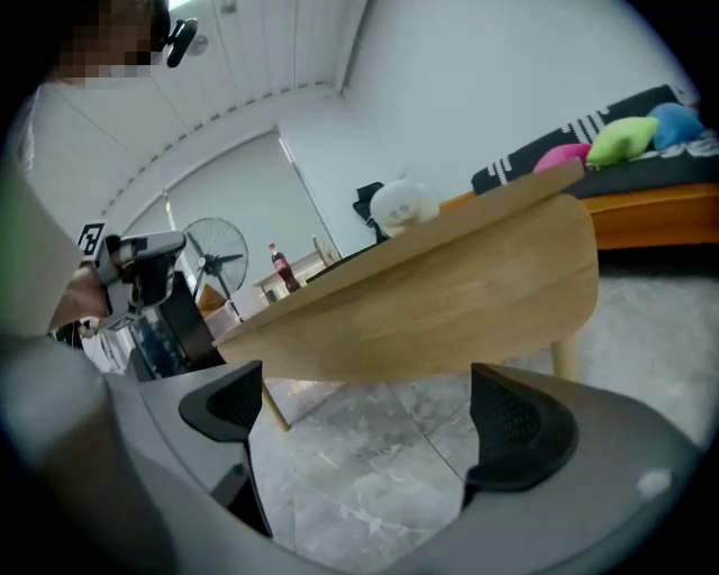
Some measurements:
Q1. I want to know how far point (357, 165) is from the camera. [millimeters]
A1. 1738 mm

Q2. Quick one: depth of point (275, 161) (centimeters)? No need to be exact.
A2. 169 cm

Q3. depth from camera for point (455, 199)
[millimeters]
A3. 1069 mm

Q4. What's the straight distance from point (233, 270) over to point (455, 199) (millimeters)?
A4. 1828 mm

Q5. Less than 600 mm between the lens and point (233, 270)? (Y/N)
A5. N

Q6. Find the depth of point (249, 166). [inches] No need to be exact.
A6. 64 in

